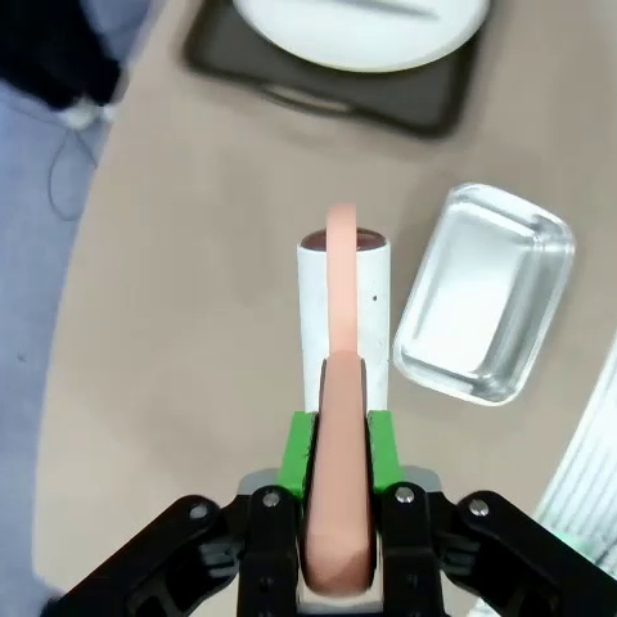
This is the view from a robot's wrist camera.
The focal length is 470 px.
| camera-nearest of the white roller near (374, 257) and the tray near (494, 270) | the white roller |
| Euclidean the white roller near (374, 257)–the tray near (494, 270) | 297 mm |
